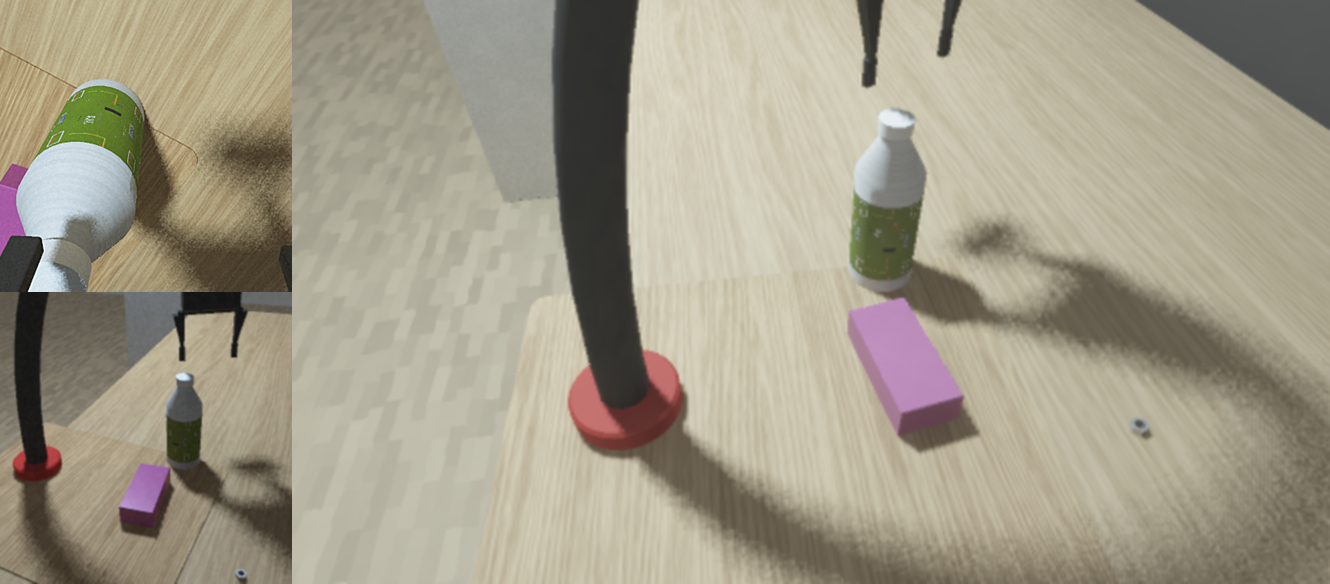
Prompt: Distance of the bottle at pixel [83, 183] from the lens? (in millimetres) Leave out the unit.
Response: 185

Prompt: I want to know how far the point at [209, 73] is from the camera. (in millimetres) Leave out the unit.
Response: 294

Prompt: Camera-to-point at [184, 0] range? (in millimetres) Leave out the unit.
Response: 269

Prompt: How much extra distance from the camera does the point at [209, 199] have compared with the point at [135, 17]? (in millimetres) Leave out the unit.
Response: 76

Prompt: Guess how far the point at [174, 4] is from the lens. (in millimetres) Leave out the unit.
Response: 271

Prompt: How far are the bottle at pixel [83, 183] and the point at [184, 0] from each other? (in millimetres) Leave out the unit.
Response: 158

Prompt: Given the point at [223, 238] and the point at [23, 202], return the one closer to the camera.
Response: point at [23, 202]

